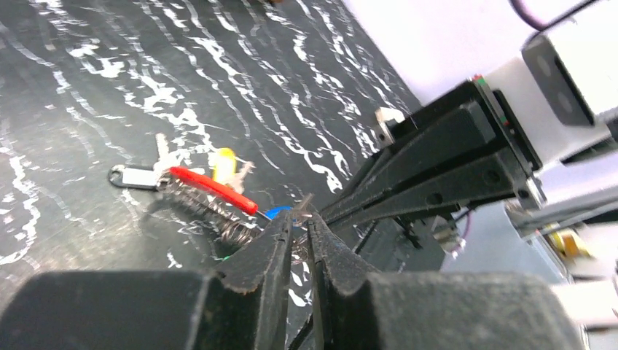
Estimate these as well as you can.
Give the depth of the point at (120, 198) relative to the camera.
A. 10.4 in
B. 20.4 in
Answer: A.
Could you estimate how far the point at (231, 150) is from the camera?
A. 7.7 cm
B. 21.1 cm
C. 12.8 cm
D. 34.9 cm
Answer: D.
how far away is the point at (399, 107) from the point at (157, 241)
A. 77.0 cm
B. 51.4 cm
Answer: B.
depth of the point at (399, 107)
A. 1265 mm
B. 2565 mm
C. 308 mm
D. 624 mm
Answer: D.
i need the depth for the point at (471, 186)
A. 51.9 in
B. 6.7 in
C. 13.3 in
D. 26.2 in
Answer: B.
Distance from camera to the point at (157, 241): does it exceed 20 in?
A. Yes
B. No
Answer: B.
